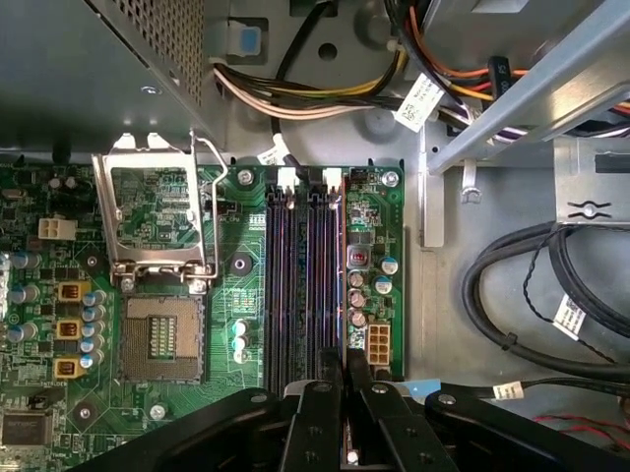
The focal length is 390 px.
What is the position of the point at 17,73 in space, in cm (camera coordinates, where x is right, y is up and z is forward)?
(-9.1, 5.1, 11.8)

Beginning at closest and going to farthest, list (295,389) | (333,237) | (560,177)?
(295,389) < (560,177) < (333,237)

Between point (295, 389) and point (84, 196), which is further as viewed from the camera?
point (84, 196)

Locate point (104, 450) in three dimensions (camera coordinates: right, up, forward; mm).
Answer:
(-104, -104, 189)

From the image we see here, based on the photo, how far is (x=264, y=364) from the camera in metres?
0.19

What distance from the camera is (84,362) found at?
183 millimetres

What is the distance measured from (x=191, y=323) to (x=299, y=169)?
9.1 cm

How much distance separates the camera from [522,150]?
0.548 ft

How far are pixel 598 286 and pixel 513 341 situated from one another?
61mm

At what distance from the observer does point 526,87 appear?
9.9 cm

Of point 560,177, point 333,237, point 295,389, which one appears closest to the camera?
point 295,389

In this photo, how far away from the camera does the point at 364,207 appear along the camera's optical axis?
0.636 ft

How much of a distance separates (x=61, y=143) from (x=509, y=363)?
0.830ft

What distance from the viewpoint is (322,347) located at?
18.2cm

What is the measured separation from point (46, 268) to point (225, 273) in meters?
0.09

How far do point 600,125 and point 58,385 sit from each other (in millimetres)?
301

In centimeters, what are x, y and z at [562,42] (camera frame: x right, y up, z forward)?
(5.4, 4.3, 8.4)

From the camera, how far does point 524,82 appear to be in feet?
0.33

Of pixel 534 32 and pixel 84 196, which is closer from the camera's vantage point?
pixel 534 32

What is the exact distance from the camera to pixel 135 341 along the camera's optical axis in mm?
190

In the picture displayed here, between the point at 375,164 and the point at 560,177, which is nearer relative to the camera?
the point at 560,177

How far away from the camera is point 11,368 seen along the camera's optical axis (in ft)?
0.63

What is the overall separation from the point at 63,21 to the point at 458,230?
18.4 cm
